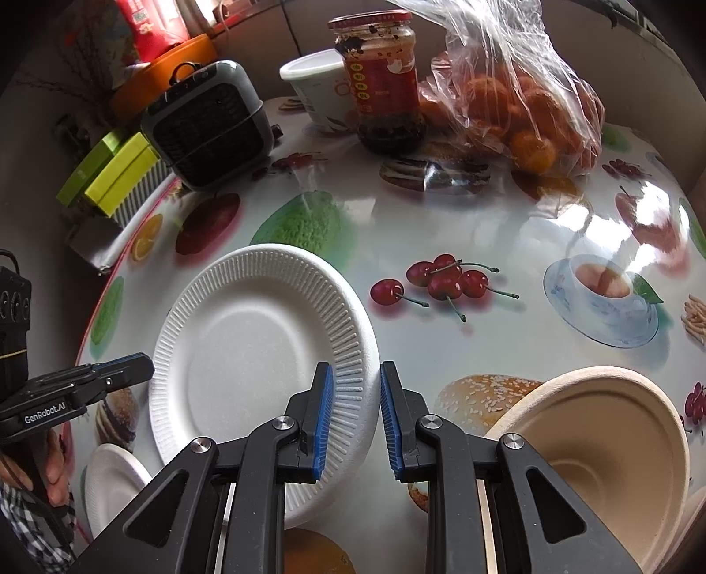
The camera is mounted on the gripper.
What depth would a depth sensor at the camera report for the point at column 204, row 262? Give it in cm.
About 21.3 cm.
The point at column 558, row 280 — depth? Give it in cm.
About 13.5 cm.
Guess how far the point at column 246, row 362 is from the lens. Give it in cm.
About 14.8 cm.
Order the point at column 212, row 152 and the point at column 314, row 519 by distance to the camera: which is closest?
The point at column 314, row 519.
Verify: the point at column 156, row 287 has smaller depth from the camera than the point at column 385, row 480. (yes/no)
No.
